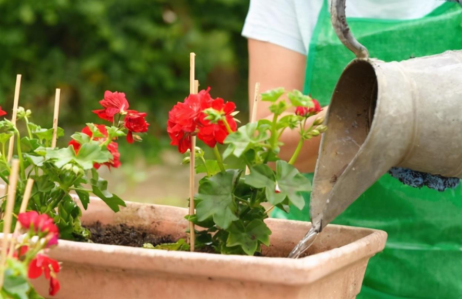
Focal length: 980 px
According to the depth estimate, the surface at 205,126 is 1.32 meters from the camera.
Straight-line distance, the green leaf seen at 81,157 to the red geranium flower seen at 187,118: 0.17 meters.
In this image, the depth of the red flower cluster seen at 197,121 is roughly 1.33 meters.
